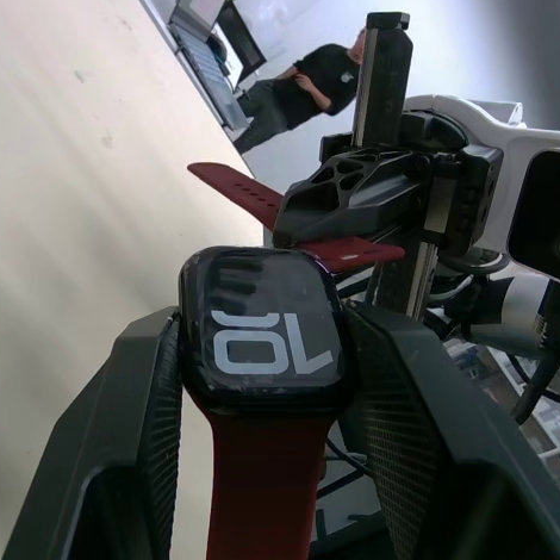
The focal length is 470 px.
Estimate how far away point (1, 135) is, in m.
0.19
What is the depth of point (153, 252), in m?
0.25
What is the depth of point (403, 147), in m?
0.15
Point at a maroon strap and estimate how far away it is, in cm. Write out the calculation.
Pixel: (268, 459)
Endpoints: (213, 485), (316, 485)
Apparent span = 316 - 213 = 103 px
Real span: about 2.0 cm
Depth = focal length * real span / apparent span = 470 * 2.0 / 103 = 9.1 cm
